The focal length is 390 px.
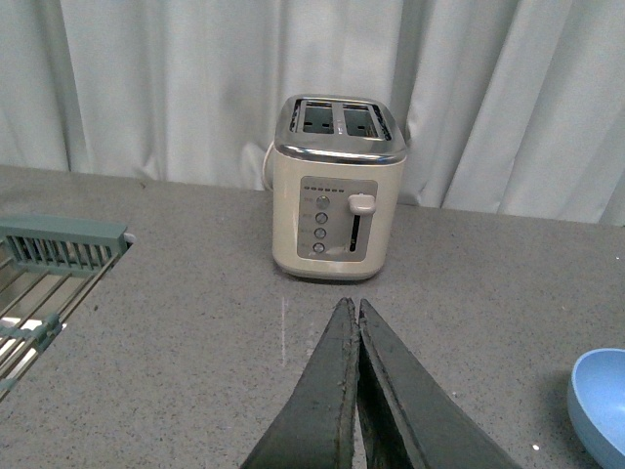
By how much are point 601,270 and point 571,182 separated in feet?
0.52

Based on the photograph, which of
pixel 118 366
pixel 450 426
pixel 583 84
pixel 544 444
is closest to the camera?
pixel 450 426

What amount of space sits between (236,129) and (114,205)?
24.5 centimetres

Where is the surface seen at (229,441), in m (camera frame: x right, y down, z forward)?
(-0.069, 0.170, 0.327)

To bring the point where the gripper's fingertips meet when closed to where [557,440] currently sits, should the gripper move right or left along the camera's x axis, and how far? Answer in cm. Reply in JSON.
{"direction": "right", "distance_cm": 20.9}

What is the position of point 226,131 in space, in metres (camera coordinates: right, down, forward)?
(-0.150, -0.189, 0.676)

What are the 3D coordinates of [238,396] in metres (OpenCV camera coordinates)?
(-0.069, 0.146, 0.365)

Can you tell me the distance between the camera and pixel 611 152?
24.51 inches

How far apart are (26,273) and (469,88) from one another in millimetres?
735

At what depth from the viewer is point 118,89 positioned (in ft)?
2.14

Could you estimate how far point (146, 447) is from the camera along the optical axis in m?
0.32

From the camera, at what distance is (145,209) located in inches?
25.73

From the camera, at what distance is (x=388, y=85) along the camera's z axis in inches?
23.45

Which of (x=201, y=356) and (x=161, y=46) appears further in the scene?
(x=161, y=46)

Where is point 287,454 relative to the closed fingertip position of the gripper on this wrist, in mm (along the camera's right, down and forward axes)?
(-14, 12, -46)

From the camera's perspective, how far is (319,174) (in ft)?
1.38

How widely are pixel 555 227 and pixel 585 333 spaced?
0.28 m

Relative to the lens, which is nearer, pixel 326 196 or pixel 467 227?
pixel 326 196

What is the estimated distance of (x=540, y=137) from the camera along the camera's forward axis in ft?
2.04

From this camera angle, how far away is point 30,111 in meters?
0.69

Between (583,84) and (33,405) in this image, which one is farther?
(583,84)

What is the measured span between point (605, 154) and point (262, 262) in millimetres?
577

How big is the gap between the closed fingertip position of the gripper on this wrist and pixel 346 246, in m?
0.37

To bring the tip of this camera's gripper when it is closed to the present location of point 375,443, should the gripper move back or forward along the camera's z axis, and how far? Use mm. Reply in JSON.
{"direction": "back", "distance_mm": 25}

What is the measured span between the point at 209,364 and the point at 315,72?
0.45 m

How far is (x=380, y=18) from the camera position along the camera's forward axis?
55.0 centimetres

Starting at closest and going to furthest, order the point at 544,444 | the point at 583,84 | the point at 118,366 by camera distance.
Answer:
the point at 544,444
the point at 118,366
the point at 583,84
